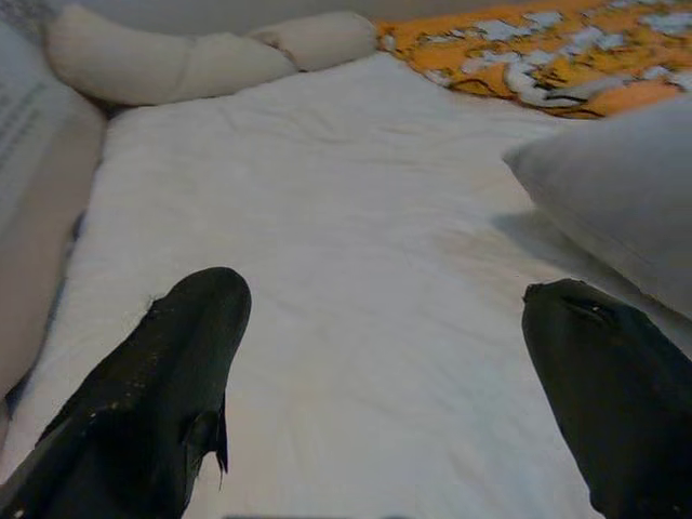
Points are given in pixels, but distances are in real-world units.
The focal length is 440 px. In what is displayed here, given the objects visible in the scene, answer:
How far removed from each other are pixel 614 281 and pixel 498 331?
0.418 feet

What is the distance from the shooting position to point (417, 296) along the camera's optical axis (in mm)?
430

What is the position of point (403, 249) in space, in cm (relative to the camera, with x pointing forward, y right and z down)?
(49.1, 6.2, -1.5)

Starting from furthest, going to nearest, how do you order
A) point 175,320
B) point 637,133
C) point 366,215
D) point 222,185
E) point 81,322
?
point 222,185, point 366,215, point 81,322, point 637,133, point 175,320

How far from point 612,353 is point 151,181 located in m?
0.727

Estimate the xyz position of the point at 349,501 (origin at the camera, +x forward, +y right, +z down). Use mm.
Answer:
(289, 2, 154)

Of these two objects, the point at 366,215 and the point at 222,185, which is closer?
the point at 366,215

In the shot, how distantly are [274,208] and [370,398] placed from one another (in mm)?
322

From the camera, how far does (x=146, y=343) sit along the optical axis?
0.068m

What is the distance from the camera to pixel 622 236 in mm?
355

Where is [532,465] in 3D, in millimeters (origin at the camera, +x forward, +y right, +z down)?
(295, 123, 134)

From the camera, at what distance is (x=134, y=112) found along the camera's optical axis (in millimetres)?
954

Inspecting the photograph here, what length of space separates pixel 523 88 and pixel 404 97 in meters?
0.218

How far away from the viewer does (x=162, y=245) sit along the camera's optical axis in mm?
548

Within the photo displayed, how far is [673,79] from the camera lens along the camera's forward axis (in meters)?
0.670

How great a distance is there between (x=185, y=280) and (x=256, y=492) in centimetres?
25.6

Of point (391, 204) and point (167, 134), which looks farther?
point (167, 134)

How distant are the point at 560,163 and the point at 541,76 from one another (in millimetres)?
448

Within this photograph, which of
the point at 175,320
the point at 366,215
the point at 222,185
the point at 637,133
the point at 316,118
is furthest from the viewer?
the point at 316,118

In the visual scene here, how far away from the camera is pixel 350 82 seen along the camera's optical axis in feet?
3.152

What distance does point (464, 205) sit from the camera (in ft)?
1.797

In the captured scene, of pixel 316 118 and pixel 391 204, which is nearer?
pixel 391 204

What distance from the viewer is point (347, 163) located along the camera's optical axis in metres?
0.671
